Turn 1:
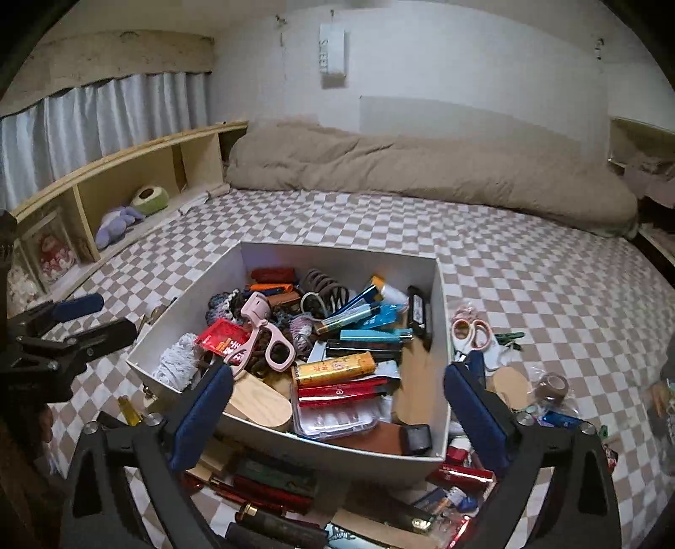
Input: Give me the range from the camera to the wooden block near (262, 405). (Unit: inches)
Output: 8.2 inches.
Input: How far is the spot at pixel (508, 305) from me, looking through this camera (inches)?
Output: Roughly 16.2 inches from the viewpoint.
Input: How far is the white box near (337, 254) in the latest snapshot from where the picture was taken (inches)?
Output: The camera is 14.3 inches from the white box near (337, 254) in the latest snapshot.
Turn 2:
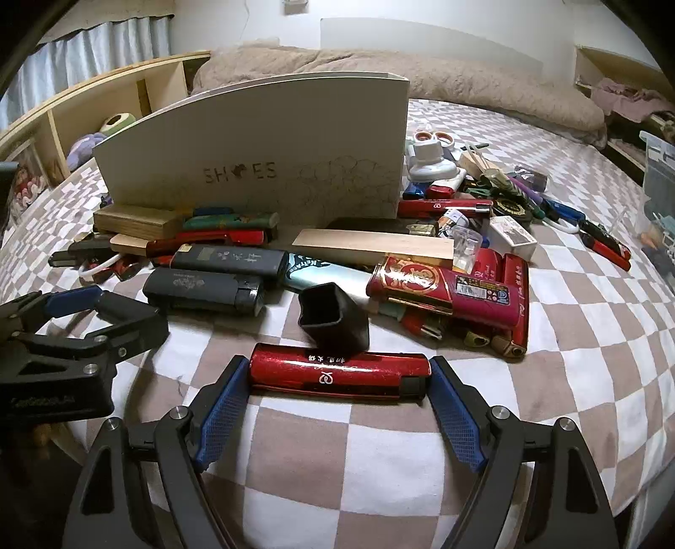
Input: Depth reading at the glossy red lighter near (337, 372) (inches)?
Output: Its depth is about 4.1 inches.
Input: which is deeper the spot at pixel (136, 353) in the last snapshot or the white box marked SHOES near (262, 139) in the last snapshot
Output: My answer is the white box marked SHOES near (262, 139) in the last snapshot.
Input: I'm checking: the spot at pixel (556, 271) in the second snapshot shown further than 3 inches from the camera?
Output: yes
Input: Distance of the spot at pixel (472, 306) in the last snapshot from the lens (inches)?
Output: Looks like 4.3 inches.
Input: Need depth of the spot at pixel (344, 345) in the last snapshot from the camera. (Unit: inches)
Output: It's roughly 4.3 inches from the lens.
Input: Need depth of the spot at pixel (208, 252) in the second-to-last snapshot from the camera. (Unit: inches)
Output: 23.6 inches, roughly.
